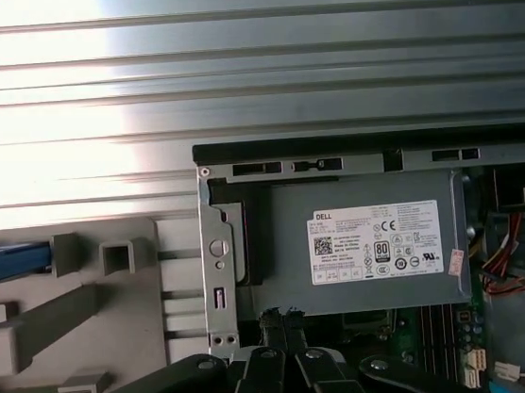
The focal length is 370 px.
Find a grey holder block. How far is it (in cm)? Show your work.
Pixel: (89, 382)
Edge pixels: (63, 383), (110, 383)
Size in pixels = 110 − 63 = 47 px
True size ≈ 4.2 cm
Distance = focal length × true size / size in pixels = 370 × 4.2 / 47 = 33.1 cm
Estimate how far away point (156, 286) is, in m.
0.367
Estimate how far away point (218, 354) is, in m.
0.198
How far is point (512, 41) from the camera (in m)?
0.381
